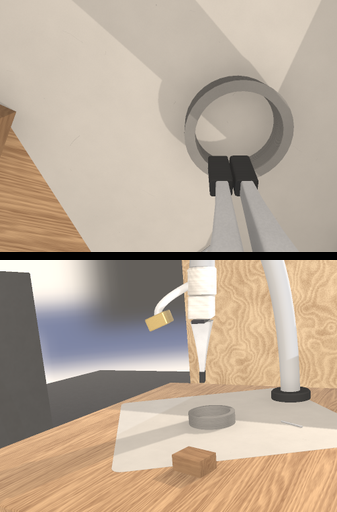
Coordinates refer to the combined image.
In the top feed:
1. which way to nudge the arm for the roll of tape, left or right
Right.
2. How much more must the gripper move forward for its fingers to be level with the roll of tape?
77 millimeters.
